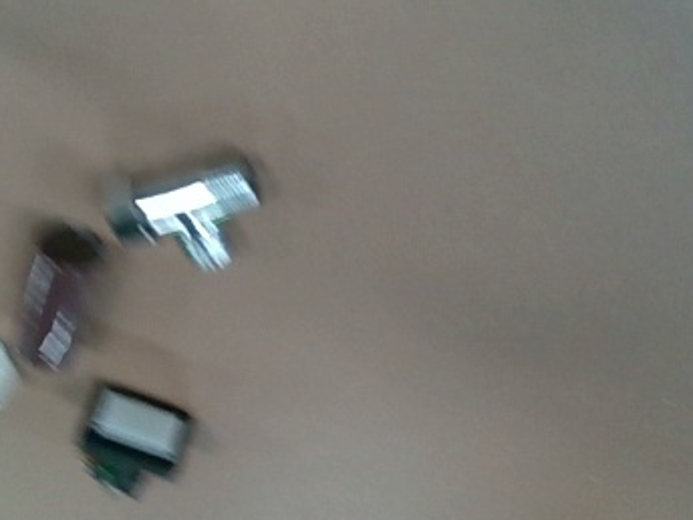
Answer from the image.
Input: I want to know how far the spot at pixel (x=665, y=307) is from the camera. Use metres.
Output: 0.337
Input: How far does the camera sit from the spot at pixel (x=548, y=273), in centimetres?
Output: 32.9
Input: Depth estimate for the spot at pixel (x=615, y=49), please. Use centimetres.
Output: 27.9
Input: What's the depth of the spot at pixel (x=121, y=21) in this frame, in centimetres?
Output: 27.6
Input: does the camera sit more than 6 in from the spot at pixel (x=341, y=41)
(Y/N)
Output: Y
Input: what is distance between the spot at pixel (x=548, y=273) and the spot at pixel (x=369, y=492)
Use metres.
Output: 0.156
